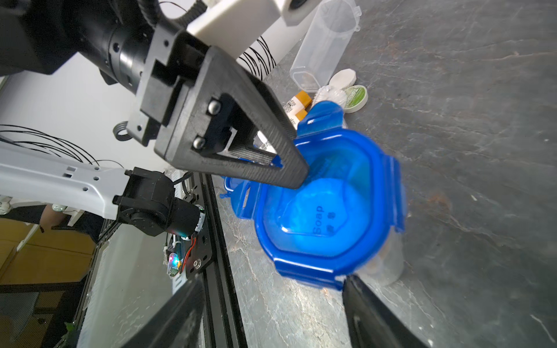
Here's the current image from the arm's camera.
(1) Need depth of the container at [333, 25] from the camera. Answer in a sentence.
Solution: The image puts the container at [333, 25] at a depth of 14.6 inches.
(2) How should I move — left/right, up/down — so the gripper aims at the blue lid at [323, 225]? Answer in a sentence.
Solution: To line the gripper up with the blue lid, it should move 1.1 inches right and 0.7 inches up.
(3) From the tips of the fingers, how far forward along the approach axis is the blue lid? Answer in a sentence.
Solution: Moving straight along its axis, the tool tip reaches the level of the blue lid after 0.8 inches.
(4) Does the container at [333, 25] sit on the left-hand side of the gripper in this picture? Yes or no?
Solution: no
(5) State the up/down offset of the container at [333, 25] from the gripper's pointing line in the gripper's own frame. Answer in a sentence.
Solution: Measured in the wrist cam image, the container at [333, 25]'s vertical distance from the end effector's aim line is 6.2 inches up.
